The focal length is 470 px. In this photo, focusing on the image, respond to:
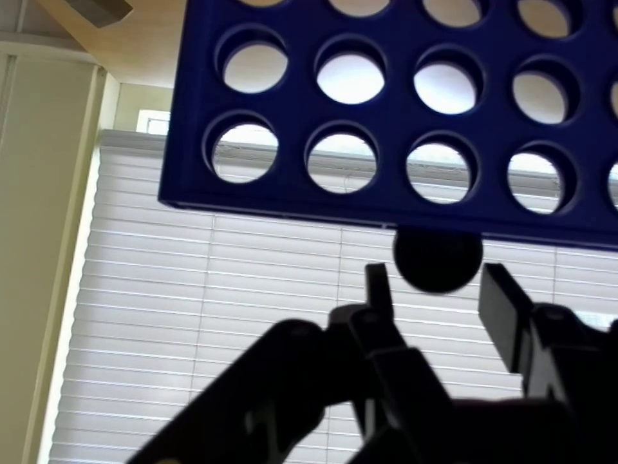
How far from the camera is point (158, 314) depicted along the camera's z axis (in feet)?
2.285

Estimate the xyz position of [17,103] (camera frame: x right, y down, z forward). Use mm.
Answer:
(-423, -188, 733)

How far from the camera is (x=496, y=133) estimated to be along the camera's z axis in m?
0.158

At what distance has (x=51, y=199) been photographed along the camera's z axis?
27.96 inches

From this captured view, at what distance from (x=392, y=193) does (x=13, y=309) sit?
69.8 cm

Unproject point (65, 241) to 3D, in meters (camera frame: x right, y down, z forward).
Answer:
(-0.340, 0.013, 0.699)

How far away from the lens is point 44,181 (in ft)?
2.345

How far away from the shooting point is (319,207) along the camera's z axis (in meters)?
0.158

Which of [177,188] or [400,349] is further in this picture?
[177,188]

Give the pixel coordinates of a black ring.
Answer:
(439, 260)

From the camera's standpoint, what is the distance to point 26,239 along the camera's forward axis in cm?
70.4

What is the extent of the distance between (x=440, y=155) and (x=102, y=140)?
19.88 inches

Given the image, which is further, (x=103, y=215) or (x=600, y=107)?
(x=103, y=215)

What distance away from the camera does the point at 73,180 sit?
71.2cm

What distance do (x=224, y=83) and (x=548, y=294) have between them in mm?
665

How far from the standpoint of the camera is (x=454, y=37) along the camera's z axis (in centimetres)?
16.4

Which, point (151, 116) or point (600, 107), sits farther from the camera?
point (151, 116)

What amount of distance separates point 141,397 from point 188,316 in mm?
127
